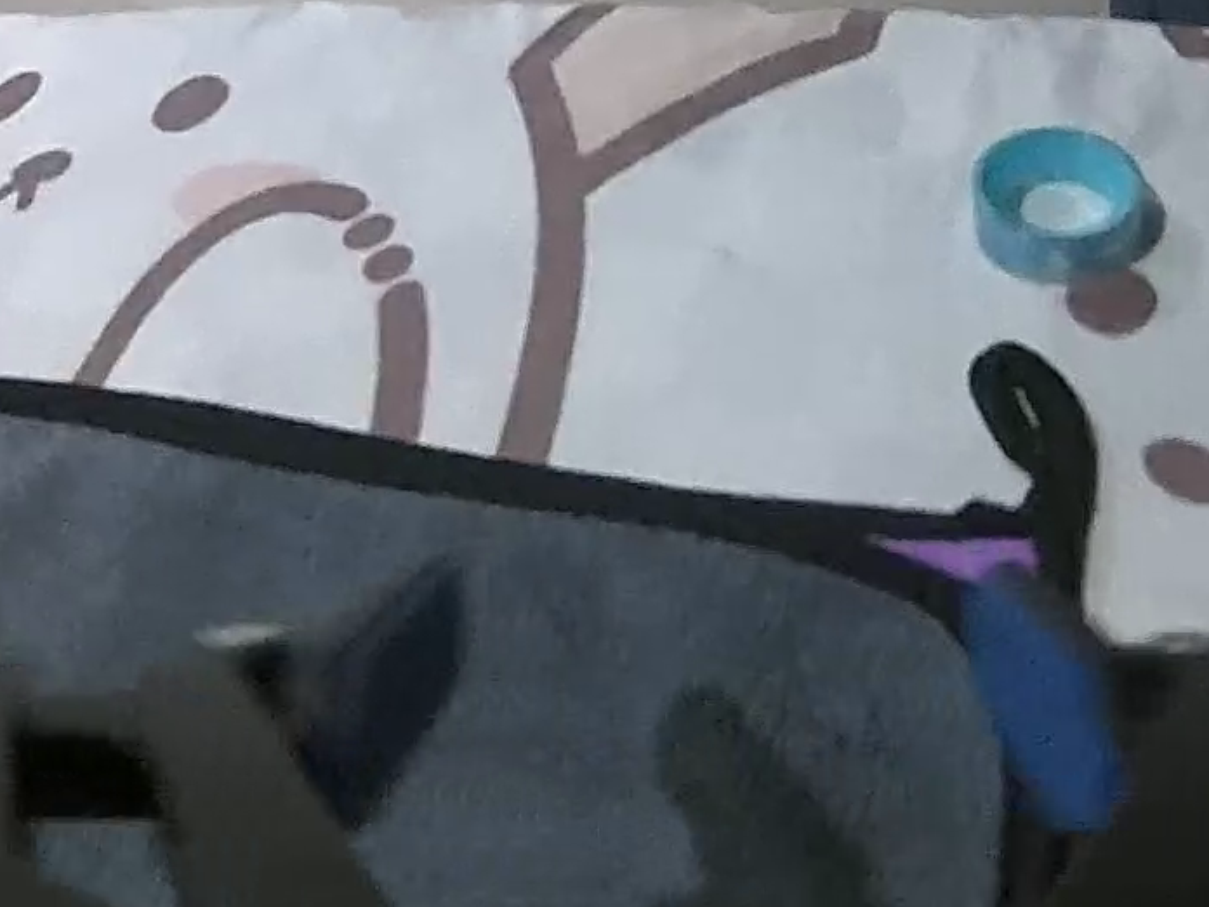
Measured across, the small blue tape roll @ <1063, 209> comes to 0.040 meters.
